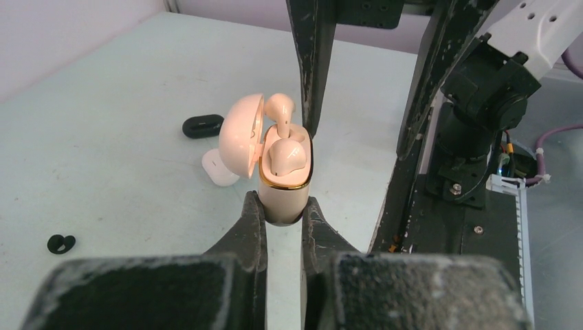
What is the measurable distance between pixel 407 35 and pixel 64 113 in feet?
2.28

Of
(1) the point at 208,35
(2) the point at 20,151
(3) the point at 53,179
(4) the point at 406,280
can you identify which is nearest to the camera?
(4) the point at 406,280

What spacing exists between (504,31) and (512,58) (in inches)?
1.37

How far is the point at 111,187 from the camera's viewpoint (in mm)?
407

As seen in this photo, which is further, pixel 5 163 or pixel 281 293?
pixel 5 163

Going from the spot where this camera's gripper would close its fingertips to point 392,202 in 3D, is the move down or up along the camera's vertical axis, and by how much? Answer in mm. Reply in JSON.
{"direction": "down", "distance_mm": 31}

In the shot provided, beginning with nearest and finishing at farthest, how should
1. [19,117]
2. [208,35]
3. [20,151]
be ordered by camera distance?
1. [20,151]
2. [19,117]
3. [208,35]

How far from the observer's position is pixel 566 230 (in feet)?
1.10

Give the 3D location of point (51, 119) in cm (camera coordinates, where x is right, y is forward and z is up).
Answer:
(-42.2, 51.1, 8.0)

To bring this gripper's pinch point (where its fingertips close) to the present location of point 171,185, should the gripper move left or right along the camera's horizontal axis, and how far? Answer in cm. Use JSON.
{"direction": "left", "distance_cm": 16.5}

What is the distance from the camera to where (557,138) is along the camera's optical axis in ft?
1.42

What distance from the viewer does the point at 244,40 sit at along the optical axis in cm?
67.6

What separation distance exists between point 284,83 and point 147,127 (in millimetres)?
252

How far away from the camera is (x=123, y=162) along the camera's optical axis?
0.44 metres

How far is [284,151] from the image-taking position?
11.8 cm

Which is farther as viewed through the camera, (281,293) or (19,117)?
(19,117)

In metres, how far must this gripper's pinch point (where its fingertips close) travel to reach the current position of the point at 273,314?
0.19

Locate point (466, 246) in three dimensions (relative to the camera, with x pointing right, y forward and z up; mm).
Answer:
(193, 327, -90)

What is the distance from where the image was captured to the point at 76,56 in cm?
65.5

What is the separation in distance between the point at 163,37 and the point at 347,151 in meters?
0.56

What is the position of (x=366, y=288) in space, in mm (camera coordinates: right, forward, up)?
(8, 32, -14)

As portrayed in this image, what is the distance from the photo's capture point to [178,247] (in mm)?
344

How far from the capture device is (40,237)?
0.36 metres

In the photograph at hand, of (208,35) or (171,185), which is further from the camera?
(208,35)

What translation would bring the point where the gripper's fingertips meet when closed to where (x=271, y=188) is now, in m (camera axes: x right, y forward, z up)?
(-0.006, -0.036, 0.009)

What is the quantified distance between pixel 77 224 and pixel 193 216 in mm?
147

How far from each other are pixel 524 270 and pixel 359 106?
0.32 metres
